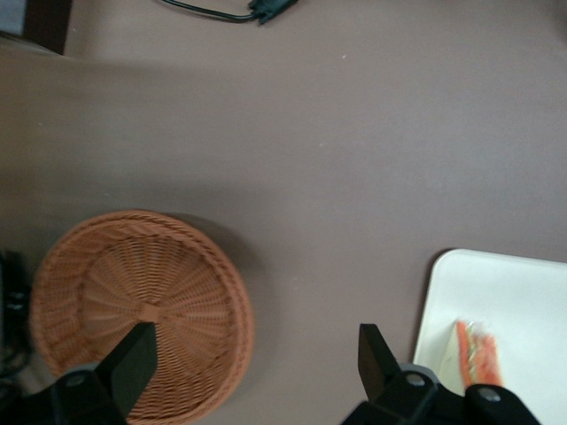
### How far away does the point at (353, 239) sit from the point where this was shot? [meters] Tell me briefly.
0.461 m from the camera.

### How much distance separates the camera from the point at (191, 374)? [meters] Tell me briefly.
Roughly 0.484 m.

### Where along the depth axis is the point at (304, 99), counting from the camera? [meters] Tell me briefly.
Depth: 0.441 m.

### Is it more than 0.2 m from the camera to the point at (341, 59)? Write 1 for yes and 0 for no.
1

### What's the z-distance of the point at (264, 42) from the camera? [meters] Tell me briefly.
Estimated at 0.435 m.

